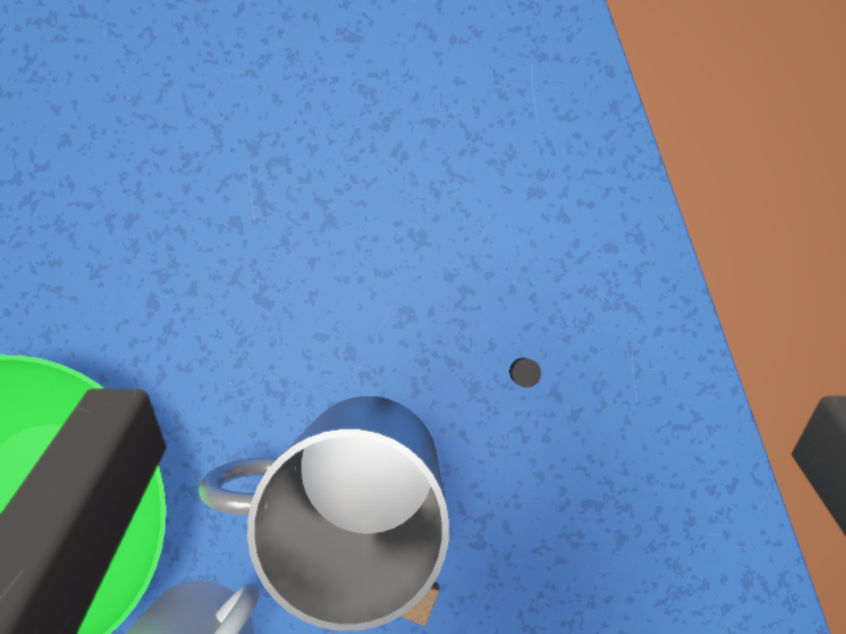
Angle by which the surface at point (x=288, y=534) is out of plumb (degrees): 0°
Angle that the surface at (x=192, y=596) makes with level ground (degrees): 90°
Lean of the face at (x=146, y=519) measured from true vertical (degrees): 49°
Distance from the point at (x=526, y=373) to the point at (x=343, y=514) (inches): 5.7 inches
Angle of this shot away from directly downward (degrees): 1°
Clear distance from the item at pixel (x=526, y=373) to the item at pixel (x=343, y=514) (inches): 2.4 inches
